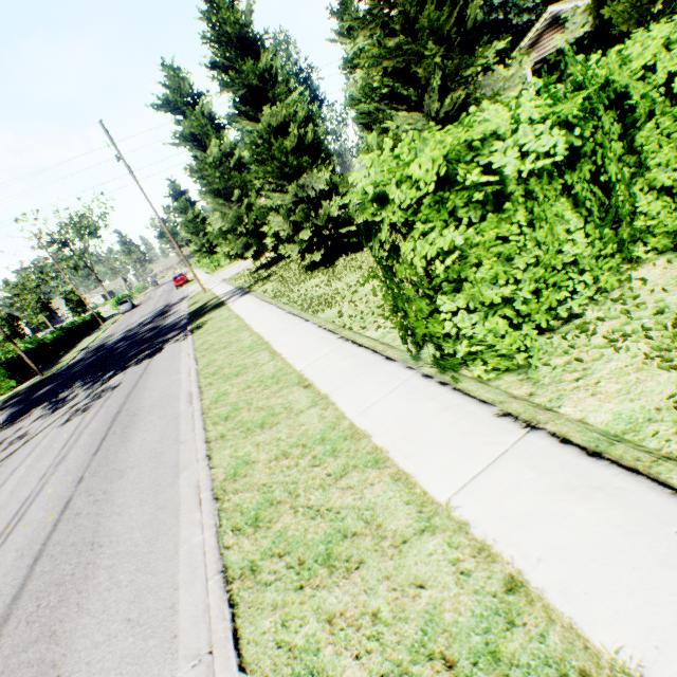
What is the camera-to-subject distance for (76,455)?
774 cm

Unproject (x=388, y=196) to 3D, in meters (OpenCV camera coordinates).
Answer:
(0.50, -1.41, 3.36)

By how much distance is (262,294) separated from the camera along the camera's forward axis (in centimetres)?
1549

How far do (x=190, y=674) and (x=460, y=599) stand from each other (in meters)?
2.21

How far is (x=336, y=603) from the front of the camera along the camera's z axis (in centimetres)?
254

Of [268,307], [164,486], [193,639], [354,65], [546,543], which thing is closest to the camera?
[546,543]

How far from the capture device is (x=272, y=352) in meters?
7.92

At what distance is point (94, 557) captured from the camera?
14.3 ft

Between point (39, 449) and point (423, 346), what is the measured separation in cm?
1077

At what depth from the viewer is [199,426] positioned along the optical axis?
20.1 feet

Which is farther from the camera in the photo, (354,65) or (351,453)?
(354,65)

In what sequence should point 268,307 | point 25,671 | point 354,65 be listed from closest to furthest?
point 25,671, point 268,307, point 354,65

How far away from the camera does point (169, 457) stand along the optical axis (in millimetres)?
5848

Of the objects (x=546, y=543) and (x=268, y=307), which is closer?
(x=546, y=543)

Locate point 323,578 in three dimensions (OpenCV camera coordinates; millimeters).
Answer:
(-125, 1951, 2756)

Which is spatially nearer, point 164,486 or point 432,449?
point 432,449

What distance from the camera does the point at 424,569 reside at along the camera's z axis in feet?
8.18

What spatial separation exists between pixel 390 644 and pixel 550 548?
4.05ft

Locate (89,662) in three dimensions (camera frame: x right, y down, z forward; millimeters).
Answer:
(-2283, 2971, 3102)

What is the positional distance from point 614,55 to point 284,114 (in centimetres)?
1069

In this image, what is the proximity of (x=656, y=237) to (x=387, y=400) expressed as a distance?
4.72 metres

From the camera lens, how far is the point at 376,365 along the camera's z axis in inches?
213

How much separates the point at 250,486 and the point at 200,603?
1196mm
